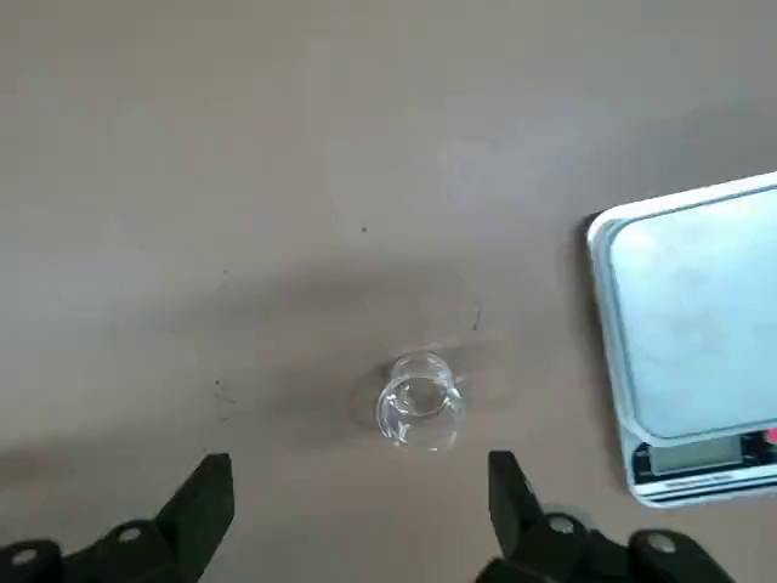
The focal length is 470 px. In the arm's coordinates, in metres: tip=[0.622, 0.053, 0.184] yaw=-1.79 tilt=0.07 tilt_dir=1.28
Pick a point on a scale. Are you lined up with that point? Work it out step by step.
Scale: pixel (684, 261)
Where the gripper would land: (396, 344)
Error right in the image ≈ 0.174 m
Error up in the image ≈ 0.057 m
Image right, in the arm's axes = (cos(yaw), sin(yaw)) = (cos(-1.79), sin(-1.79)) = (-0.217, -0.976)
Image up, in the arm's axes = (-sin(yaw), cos(yaw)) = (0.976, -0.217)
Move = error right · image right + error up · image up = 0.174 · (-0.217, -0.976) + 0.057 · (0.976, -0.217) = (0.018, -0.182) m
Goal = tip + move = (0.622, 0.053) + (0.018, -0.182) = (0.640, -0.129) m
Length of the move = √(0.018² + (-0.182)²) = 0.183 m
Lined up (within 0.02 m)? 0.183 ≥ 0.02, so no
